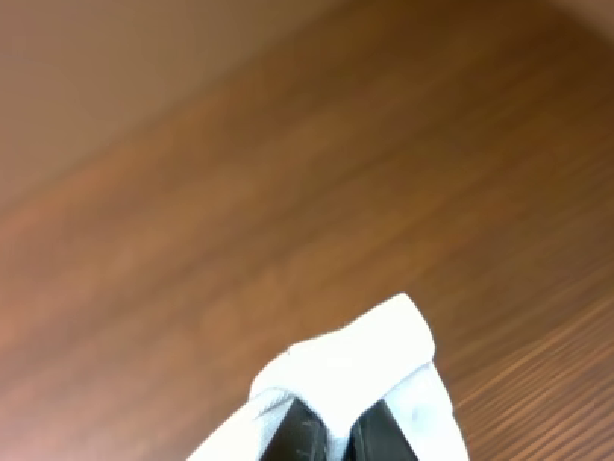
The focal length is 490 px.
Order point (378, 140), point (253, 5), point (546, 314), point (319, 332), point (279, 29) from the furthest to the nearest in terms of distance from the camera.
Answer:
point (279, 29) > point (253, 5) > point (378, 140) > point (319, 332) > point (546, 314)

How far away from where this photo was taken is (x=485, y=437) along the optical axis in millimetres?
414

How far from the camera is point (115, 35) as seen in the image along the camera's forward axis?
560 mm

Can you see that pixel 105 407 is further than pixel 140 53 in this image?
No

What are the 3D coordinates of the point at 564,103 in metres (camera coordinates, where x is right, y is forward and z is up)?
(0.293, 0.532, 0.144)

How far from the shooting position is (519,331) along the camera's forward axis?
0.44 m

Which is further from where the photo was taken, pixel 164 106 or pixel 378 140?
pixel 164 106

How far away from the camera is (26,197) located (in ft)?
2.19

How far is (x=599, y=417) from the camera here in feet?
1.30

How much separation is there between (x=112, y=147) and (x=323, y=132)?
0.29 meters

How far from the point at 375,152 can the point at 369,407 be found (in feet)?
1.68

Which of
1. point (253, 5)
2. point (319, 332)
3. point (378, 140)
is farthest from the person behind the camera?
point (253, 5)

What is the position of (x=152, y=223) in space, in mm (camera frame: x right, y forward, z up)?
(-184, 609, 8)

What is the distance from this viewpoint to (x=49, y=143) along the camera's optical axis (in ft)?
2.05

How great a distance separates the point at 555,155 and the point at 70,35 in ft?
1.75

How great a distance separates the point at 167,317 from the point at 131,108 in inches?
10.88

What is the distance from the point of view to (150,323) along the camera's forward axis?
550mm

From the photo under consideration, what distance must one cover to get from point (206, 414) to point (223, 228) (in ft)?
0.67

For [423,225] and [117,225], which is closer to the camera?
[423,225]

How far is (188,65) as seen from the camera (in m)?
0.64

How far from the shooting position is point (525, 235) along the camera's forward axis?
1.575 ft

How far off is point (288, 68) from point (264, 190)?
0.19 meters

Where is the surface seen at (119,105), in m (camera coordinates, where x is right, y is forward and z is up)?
(-0.233, 0.631, 0.157)
